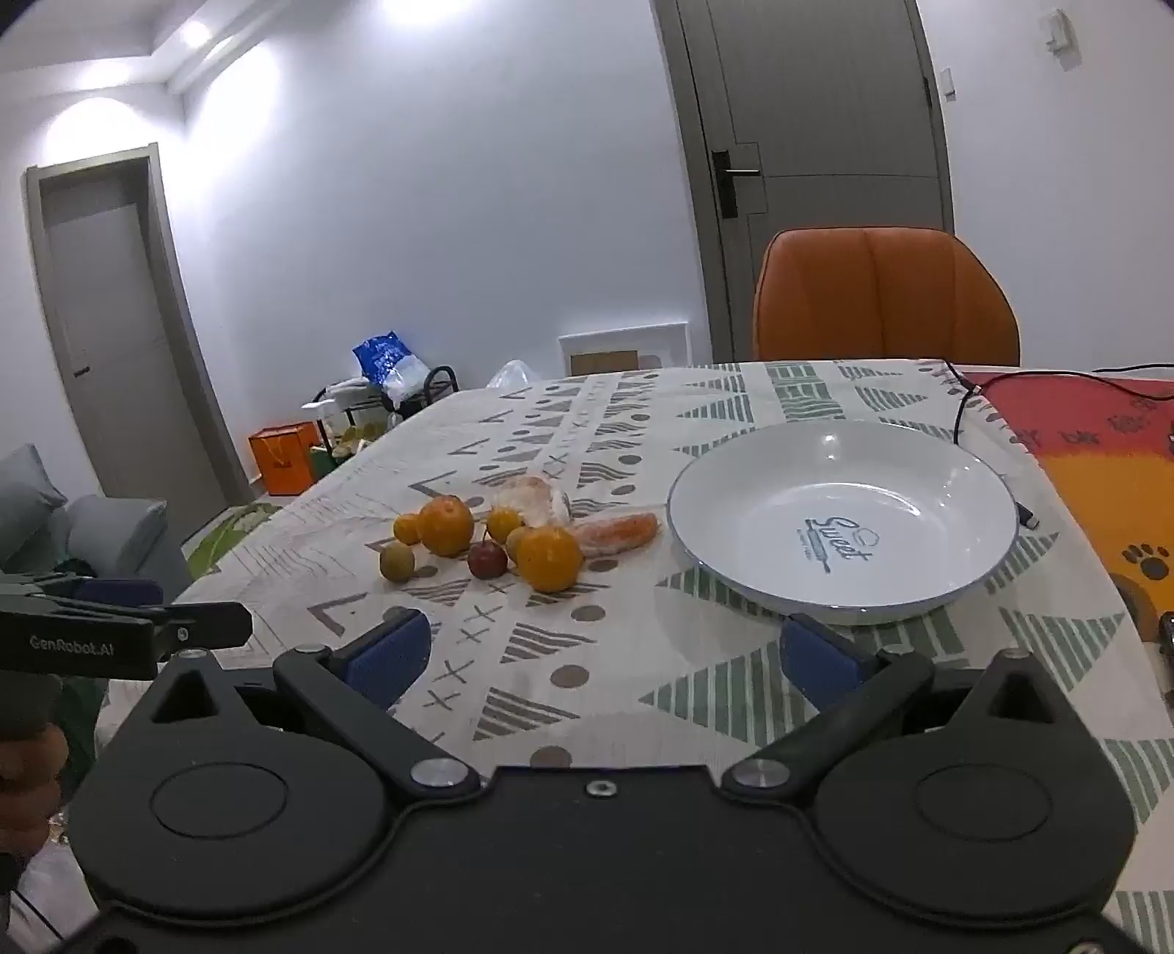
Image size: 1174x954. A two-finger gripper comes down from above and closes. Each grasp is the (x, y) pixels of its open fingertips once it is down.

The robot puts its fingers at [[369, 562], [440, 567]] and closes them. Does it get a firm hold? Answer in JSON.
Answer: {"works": true}

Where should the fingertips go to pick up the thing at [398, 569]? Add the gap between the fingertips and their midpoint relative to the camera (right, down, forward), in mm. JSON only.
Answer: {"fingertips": [[372, 567], [432, 567]], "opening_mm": 52, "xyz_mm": [-138, 57, 357]}

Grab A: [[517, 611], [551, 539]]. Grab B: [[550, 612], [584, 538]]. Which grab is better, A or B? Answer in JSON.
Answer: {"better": "A", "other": "blocked"}

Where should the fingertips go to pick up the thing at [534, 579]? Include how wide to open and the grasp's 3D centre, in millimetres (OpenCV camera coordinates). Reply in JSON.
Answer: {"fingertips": [[503, 595], [598, 549]], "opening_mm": 65, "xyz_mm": [-29, 52, 321]}

